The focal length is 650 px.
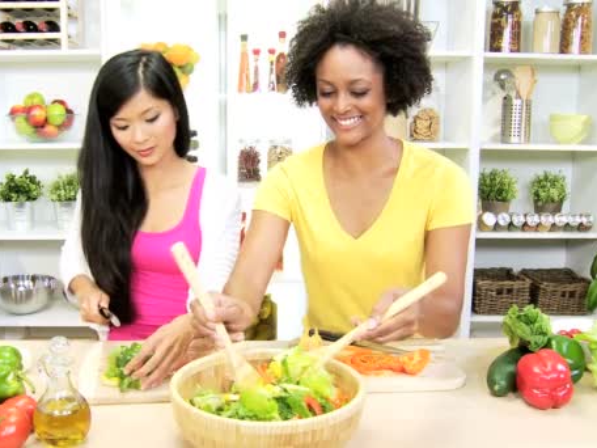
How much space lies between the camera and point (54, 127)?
2753 millimetres

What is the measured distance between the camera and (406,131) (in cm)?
300

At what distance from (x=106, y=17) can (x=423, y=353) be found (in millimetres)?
2079

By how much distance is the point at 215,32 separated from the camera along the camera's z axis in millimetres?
3051

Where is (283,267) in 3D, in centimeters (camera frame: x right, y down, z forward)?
(-7, 21, 313)

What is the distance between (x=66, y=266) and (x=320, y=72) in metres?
0.82

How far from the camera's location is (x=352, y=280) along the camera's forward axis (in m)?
1.59

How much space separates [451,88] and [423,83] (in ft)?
5.42

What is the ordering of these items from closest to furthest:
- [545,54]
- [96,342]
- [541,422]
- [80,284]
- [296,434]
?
1. [296,434]
2. [541,422]
3. [96,342]
4. [80,284]
5. [545,54]

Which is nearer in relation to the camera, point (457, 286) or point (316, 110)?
point (457, 286)

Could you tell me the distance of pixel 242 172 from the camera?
3.05 meters

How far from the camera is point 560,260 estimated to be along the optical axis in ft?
11.3

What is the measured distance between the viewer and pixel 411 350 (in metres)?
1.34

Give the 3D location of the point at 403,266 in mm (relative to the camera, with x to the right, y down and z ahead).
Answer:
(250, 101, 1563)

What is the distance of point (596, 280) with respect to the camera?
2656mm

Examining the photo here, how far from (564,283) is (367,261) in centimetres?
185

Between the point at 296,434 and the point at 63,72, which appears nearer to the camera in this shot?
the point at 296,434

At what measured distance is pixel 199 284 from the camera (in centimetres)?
105

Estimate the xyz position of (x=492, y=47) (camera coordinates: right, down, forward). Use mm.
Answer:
(876, -794, 2981)

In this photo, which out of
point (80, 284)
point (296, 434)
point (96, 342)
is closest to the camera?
point (296, 434)

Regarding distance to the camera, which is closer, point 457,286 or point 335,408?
point 335,408

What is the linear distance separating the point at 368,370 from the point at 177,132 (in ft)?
2.74

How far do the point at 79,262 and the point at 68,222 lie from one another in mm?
1312
